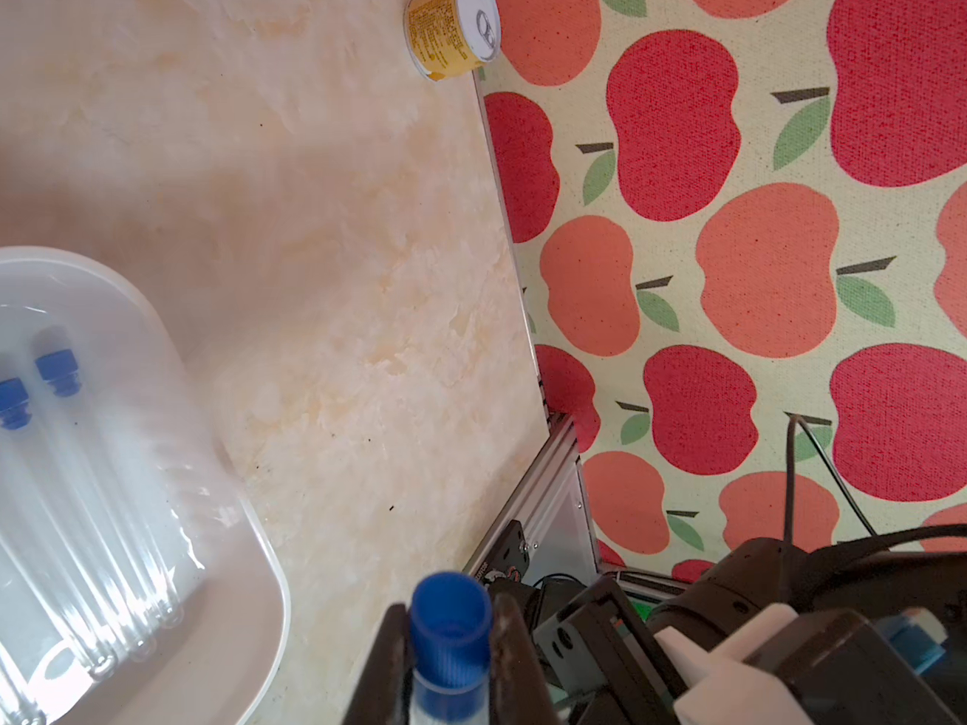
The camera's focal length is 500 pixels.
1. Quick check: width of the blue cap at [449, 612]? (in cm) Return JSON.
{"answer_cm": 1.3}
2. Tell me the distance from the viewpoint to the blue cap at [449, 612]. (in cm) Return JSON.
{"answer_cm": 8.9}
